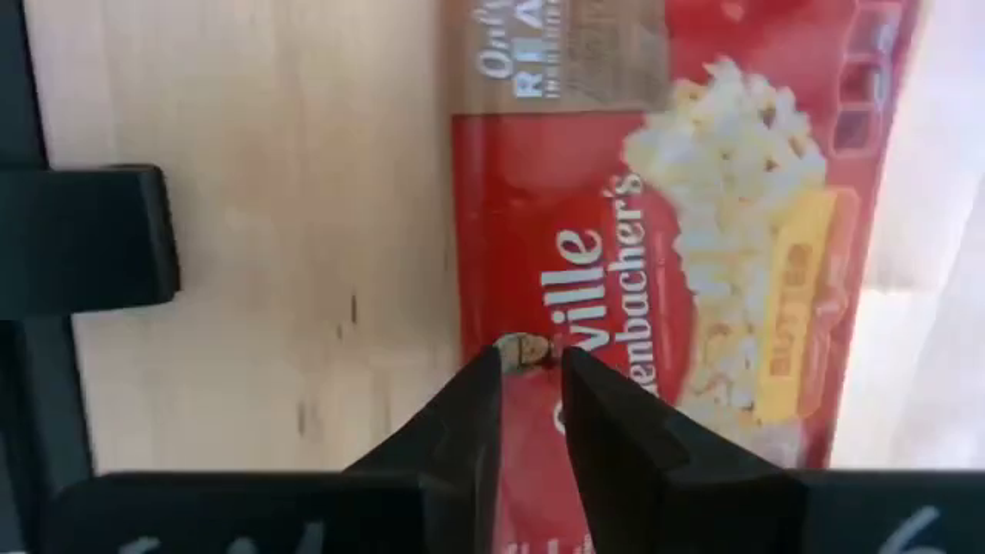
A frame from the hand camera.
Operator: how far to strafe and how far to raise or lower to aim at the popcorn bag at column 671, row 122
Robot: About 3 centimeters to the right and 5 centimeters up.
